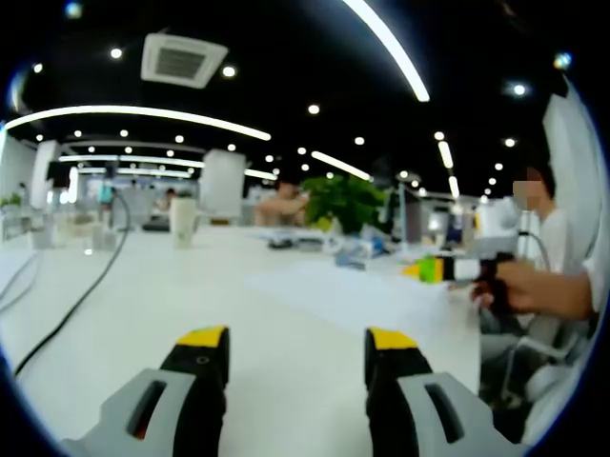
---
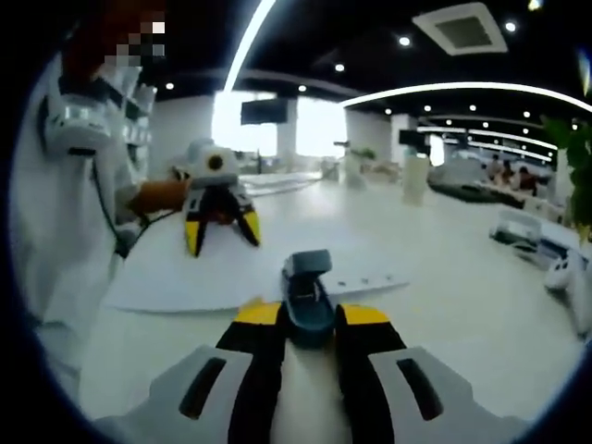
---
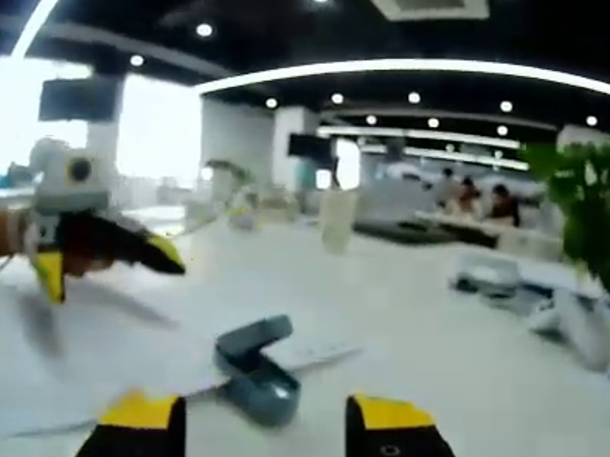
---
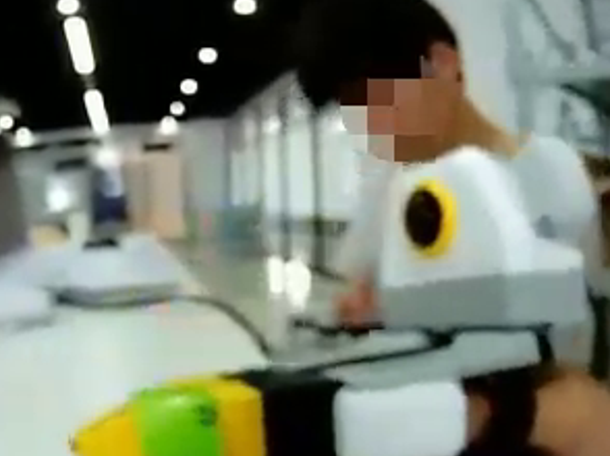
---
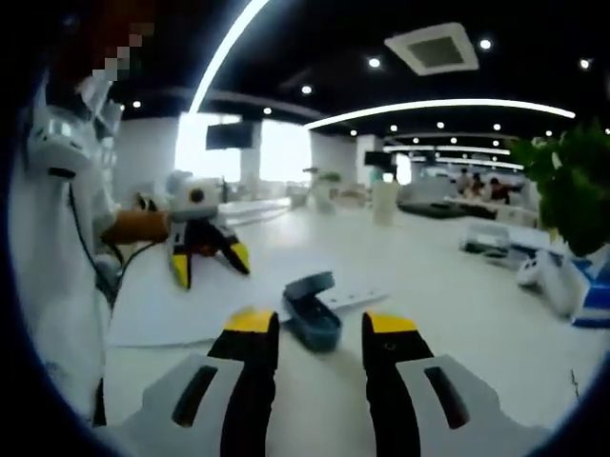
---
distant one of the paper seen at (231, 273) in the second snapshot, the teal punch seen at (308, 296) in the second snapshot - the paper
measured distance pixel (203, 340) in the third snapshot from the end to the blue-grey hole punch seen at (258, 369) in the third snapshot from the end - 0.092 meters
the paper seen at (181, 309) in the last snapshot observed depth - 0.155 meters
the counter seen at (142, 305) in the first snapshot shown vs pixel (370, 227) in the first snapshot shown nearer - the counter seen at (142, 305) in the first snapshot shown
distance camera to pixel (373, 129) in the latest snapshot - 5.651 meters
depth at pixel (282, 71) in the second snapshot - 3.531 meters
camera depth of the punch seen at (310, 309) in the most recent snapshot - 0.150 meters
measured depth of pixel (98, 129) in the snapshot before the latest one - 5.663 meters
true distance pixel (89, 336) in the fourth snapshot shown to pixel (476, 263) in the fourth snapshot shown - 0.303 meters
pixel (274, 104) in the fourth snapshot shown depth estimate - 5.292 meters
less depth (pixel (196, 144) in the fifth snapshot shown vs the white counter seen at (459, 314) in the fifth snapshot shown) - the white counter seen at (459, 314) in the fifth snapshot shown
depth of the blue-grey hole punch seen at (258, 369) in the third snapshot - 0.169 meters
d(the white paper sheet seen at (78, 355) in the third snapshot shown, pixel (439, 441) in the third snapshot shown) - 0.225 meters
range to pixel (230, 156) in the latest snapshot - 4.218 meters
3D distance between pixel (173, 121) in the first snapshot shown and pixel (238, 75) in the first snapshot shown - 2.538 meters
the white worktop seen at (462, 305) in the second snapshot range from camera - 0.116 meters
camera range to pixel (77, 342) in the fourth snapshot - 0.306 meters
